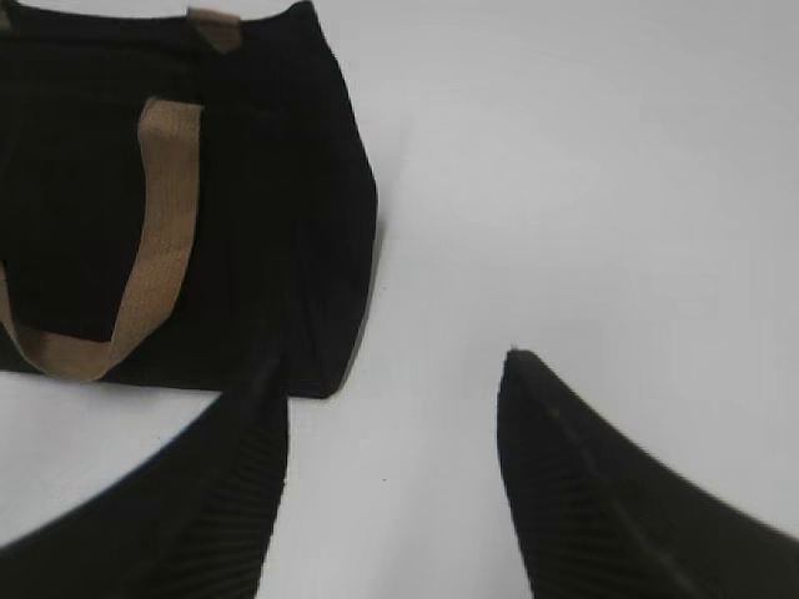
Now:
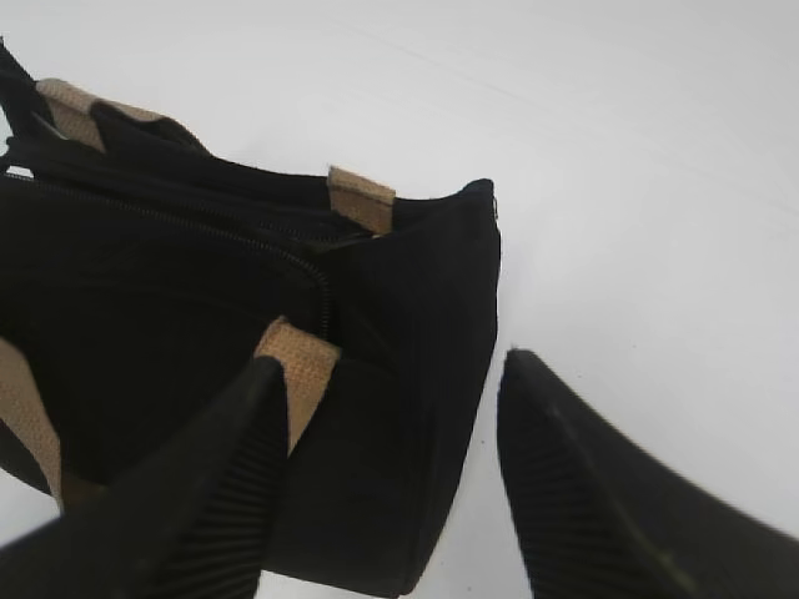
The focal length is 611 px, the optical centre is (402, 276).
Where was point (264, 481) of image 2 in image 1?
on the gripper
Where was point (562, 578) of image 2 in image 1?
on the gripper
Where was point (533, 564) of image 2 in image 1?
on the gripper
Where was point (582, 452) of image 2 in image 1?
on the gripper
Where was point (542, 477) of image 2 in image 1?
on the gripper
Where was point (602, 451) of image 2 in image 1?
on the gripper
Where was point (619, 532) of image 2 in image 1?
on the gripper
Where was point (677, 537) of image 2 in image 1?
on the gripper
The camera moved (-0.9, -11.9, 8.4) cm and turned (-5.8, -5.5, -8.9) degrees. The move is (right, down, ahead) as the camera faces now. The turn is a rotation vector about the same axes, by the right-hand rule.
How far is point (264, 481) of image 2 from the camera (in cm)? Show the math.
Same point in image 1: it moves with the camera, so can't triangulate
Depth by eye ≈ 10.1 cm
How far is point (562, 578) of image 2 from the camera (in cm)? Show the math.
Same point in image 1: it moves with the camera, so can't triangulate
Depth by eye ≈ 8.6 cm
